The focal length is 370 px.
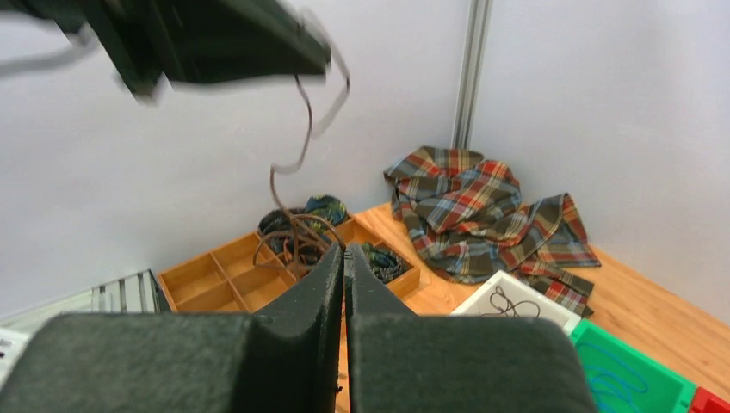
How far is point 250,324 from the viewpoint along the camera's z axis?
0.113ft

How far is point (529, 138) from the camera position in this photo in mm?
752

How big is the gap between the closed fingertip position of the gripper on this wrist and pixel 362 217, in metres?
0.645

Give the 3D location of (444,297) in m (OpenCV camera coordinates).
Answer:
(0.137, 0.153, 0.608)

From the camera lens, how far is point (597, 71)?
602 mm

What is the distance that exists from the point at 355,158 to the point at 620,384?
0.570 m

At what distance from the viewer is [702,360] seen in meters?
0.507

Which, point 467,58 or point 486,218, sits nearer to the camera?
point 486,218

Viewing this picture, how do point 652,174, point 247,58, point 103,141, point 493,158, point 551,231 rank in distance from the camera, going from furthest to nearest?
1. point 493,158
2. point 551,231
3. point 652,174
4. point 103,141
5. point 247,58

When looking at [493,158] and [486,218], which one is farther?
[493,158]

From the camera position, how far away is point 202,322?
0.109 feet

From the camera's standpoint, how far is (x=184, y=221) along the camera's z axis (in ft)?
2.174

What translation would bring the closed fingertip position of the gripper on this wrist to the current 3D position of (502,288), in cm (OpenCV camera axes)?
(20.9, 10.2, 38.2)

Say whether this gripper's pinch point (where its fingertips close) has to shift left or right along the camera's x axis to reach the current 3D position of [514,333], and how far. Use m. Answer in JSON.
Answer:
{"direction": "right", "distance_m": 0.019}

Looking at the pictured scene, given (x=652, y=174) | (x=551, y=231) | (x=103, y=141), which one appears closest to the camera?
(x=103, y=141)

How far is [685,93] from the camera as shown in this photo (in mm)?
513

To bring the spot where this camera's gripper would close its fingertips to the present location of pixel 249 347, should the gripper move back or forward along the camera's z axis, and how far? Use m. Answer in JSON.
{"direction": "back", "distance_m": 0.115}

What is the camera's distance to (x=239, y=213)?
712 mm

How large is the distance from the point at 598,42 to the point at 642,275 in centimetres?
40.2

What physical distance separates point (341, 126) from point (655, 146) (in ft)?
1.717

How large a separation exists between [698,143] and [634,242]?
0.625 ft

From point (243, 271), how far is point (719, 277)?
29.38 inches

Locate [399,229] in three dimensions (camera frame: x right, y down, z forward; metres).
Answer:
(0.076, 0.051, 0.756)

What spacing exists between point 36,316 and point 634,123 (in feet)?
3.276

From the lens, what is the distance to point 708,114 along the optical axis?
1.638ft

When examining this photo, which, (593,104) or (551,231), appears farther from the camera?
(551,231)

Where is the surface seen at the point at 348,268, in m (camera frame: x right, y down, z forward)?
(-0.004, 0.019, 0.113)
